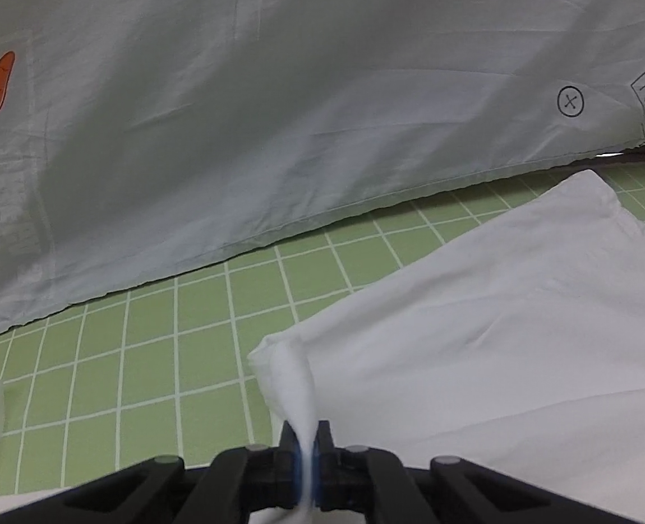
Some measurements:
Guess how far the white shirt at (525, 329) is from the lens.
0.202 meters

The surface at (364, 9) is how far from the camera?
0.240 meters

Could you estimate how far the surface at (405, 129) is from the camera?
0.291 meters

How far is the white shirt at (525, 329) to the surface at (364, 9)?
0.220 meters

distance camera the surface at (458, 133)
0.295 meters

